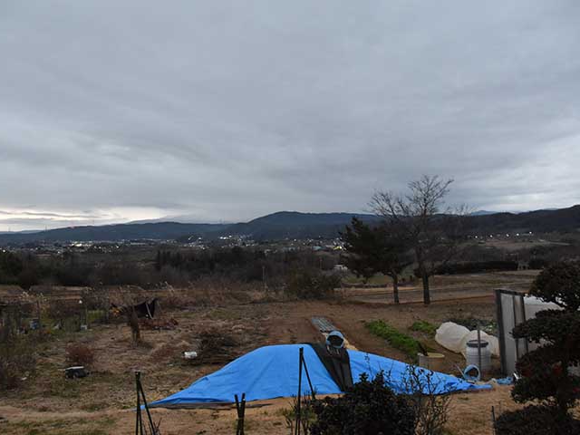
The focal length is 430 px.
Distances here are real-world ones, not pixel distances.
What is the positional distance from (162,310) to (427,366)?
14.9 m

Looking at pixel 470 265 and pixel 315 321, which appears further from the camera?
pixel 470 265

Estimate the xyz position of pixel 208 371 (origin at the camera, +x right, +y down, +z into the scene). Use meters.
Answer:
(-1.95, 3.70, 10.28)

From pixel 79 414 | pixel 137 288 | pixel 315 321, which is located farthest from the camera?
pixel 137 288

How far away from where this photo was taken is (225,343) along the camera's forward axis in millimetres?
12806

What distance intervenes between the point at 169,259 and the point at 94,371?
150 ft

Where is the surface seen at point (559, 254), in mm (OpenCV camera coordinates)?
(28898, 3967, 47165)

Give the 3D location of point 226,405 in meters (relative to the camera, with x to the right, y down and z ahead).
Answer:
(-1.07, 3.15, 7.16)

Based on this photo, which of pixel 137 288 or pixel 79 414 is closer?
pixel 79 414

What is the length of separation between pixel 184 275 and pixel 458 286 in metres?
26.9

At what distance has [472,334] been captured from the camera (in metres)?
11.0

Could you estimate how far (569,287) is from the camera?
395 centimetres

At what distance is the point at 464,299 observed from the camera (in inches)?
865

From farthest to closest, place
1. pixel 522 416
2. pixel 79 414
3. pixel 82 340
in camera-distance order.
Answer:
pixel 82 340, pixel 79 414, pixel 522 416

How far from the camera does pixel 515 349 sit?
8.87m

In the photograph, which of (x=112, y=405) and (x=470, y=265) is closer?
(x=112, y=405)

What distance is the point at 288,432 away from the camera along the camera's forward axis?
549 cm

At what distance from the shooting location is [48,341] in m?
13.7

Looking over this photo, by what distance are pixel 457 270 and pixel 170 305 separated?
27.6 meters

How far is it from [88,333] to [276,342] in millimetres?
7349

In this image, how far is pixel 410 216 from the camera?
2069cm

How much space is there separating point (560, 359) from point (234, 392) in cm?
533

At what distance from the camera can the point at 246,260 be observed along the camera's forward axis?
52469 mm
